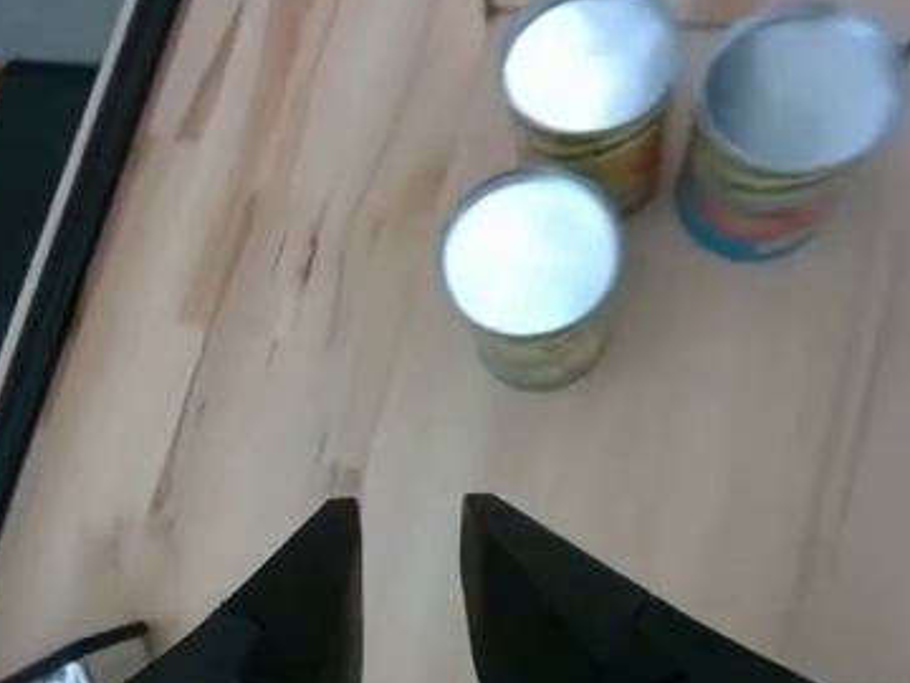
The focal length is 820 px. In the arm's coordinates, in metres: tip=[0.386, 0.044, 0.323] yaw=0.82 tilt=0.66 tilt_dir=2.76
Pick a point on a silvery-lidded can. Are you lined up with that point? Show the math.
Silvery-lidded can: at (807, 82)
Where the gripper would land if lowered vertically: (530, 586)
Gap right in the image ~ 0.115 m
Gap up in the image ~ 0.173 m
Image right, in the arm's axes = (cos(yaw), sin(yaw)) = (cos(0.82), sin(0.82)) = (0.682, 0.731)
Image up, in the arm's axes = (-sin(yaw), cos(yaw)) = (-0.731, 0.682)
Move = gap right * image right + gap up * image up = 0.115 * (0.682, 0.731) + 0.173 * (-0.731, 0.682) = (-0.048, 0.202) m
Target = tip + move = (0.386, 0.044) + (-0.048, 0.202) = (0.338, 0.246) m
Distance to move = sqrt((-0.048)**2 + 0.202**2) = 0.208 m
Lined up (within 0.02 m)? 0.208 >= 0.02, so no
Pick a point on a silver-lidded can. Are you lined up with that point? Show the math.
Silver-lidded can: at (532, 254)
Where the gripper would land if lowered vertically: (530, 586)
Gap right in the image ~ 0.014 m
Gap up in the image ~ 0.118 m
Image right, in the arm's axes = (cos(yaw), sin(yaw)) = (cos(0.82), sin(0.82)) = (0.682, 0.731)
Image up, in the arm's axes = (-sin(yaw), cos(yaw)) = (-0.731, 0.682)
Move = gap right * image right + gap up * image up = 0.014 * (0.682, 0.731) + 0.118 * (-0.731, 0.682) = (-0.077, 0.091) m
Target = tip + move = (0.386, 0.044) + (-0.077, 0.091) = (0.309, 0.135) m
Distance to move = sqrt((-0.077)**2 + 0.091**2) = 0.119 m
Lined up (within 0.02 m)? 0.119 >= 0.02, so no
